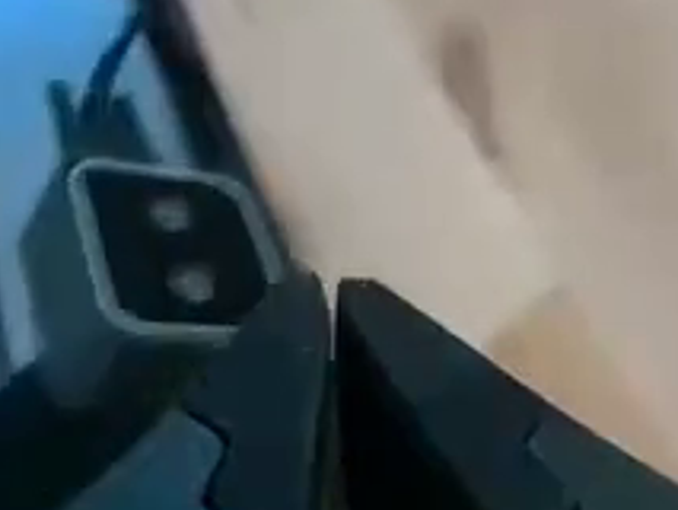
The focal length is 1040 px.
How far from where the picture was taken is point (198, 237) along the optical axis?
212mm

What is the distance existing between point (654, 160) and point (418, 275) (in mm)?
54

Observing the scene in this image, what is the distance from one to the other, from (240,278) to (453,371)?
0.130m

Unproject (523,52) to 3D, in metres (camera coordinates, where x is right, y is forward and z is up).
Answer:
(0.034, 0.197, 0.039)

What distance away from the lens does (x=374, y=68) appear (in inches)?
8.93

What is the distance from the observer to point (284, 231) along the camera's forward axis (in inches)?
9.51

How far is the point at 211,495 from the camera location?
6.2cm

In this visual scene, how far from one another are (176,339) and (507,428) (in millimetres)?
123

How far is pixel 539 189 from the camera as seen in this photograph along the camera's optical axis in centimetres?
19.1

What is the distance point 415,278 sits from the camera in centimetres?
21.1

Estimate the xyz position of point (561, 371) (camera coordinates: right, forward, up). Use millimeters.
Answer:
(37, 183, -19)

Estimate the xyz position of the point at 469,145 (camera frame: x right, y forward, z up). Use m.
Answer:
(0.025, 0.204, 0.022)

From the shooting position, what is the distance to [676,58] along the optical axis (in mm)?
173

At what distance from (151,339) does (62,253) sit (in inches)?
1.11

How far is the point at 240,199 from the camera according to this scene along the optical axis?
0.228 m

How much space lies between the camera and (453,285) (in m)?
0.203
